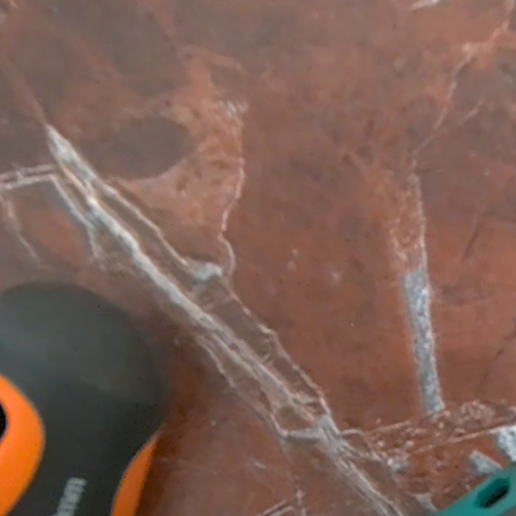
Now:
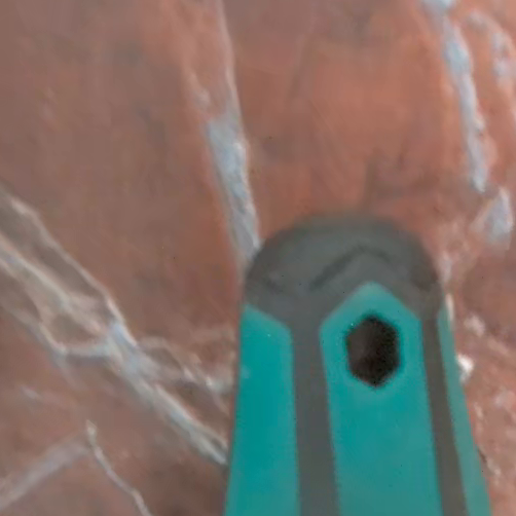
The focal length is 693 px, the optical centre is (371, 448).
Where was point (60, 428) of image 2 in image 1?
[277, 491]
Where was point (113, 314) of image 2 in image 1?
[323, 408]
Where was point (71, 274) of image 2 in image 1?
[296, 378]
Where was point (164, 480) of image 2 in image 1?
out of view
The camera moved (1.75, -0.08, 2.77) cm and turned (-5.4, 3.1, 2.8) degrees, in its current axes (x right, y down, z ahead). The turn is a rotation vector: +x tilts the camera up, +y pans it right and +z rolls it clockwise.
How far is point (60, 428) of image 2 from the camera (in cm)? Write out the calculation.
Match in image 1: (277, 491)
Lens distortion: small
Corrected for the turn = (277, 491) rotated by (5.4, -3.1, -2.8) degrees = (239, 431)
Parallax in x = 239 - 60 = 179 px
Pixels from centre = 239 - 371 = -132 px
Depth = (focal length * move right - pixels from centre * move ahead) / parallax = (693 * 1.75 - (-132) * 2.77) / 179 = (1212.75 - (-365.64)) / 179 = 1578.39 / 179 = 8.8 cm
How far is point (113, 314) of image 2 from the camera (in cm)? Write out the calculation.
Match in image 1: (323, 408)
Lens distortion: small, but non-square pixels can throw off triangulation
Depth ~ 8.7 cm
